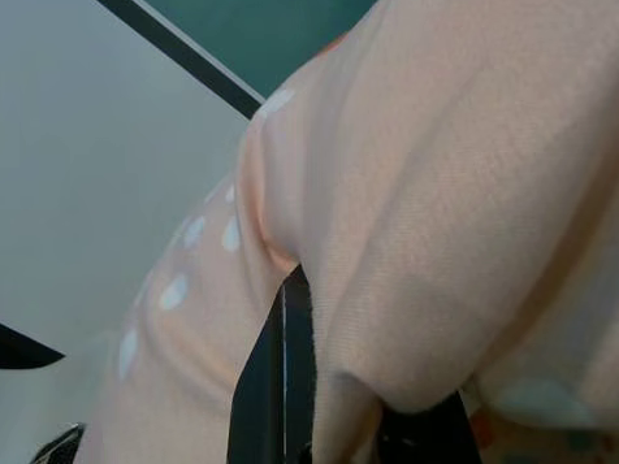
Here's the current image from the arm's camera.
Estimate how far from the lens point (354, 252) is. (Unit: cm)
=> Approximately 6.6 cm.
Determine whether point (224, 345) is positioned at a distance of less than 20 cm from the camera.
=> yes
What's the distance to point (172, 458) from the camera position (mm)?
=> 114 mm from the camera.
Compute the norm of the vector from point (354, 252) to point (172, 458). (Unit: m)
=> 0.075 m
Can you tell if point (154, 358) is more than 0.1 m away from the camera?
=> yes
